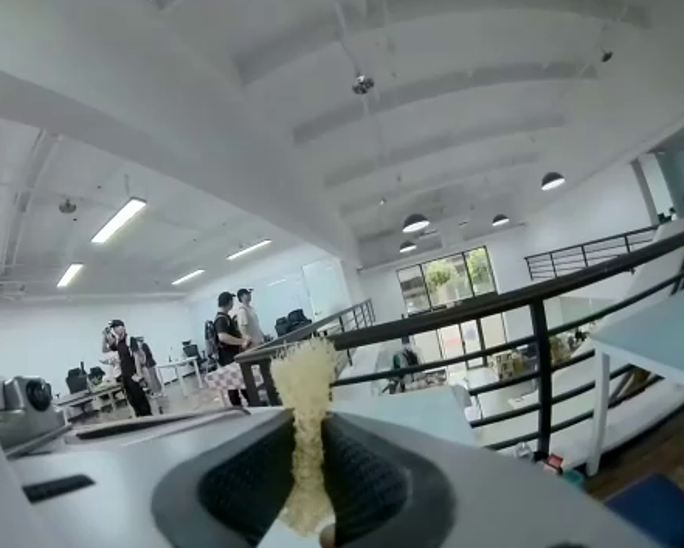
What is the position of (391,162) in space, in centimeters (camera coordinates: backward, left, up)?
(-424.5, -95.2, 210.0)

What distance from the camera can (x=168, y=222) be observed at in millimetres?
3642

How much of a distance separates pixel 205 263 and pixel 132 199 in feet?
12.131

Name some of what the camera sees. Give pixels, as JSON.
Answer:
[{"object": "yellow sponge", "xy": [306, 387]}]

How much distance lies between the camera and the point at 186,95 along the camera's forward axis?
3.826ft

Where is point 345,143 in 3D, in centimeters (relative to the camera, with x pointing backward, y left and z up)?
(-356.9, -8.2, 209.4)

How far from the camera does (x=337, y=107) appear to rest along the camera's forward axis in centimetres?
286.7

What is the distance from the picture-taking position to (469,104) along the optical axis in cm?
315.4

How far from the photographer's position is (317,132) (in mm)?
3146

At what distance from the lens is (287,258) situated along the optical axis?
533.3 cm

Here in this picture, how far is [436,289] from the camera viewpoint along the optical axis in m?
6.012

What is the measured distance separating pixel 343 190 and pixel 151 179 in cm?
347.0

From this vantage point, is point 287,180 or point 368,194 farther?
point 368,194

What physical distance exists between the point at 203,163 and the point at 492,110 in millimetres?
4476

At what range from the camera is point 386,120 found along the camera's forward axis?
3.275 m

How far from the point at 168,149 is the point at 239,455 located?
1468 millimetres

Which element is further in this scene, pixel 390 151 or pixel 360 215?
pixel 360 215

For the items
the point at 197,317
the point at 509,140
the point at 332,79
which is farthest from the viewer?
the point at 197,317
